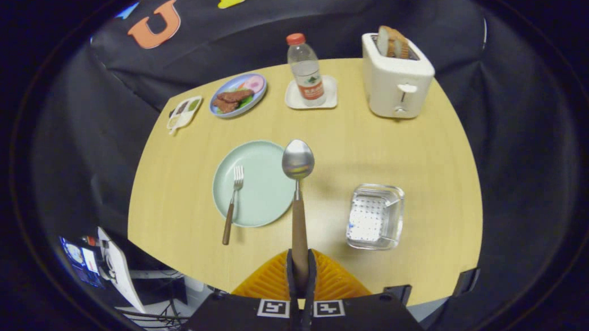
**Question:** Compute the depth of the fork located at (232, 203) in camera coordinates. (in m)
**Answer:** 0.364

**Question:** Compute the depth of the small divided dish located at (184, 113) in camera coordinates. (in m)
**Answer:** 0.587

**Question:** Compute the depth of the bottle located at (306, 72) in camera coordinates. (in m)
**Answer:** 0.332

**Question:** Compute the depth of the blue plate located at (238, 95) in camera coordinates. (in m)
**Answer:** 0.513

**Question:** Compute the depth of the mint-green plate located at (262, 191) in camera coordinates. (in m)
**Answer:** 0.384

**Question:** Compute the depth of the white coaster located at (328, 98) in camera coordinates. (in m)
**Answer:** 0.445

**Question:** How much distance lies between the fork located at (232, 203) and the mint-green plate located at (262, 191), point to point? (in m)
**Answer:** 0.070

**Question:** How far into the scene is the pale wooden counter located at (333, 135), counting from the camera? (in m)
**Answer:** 0.401

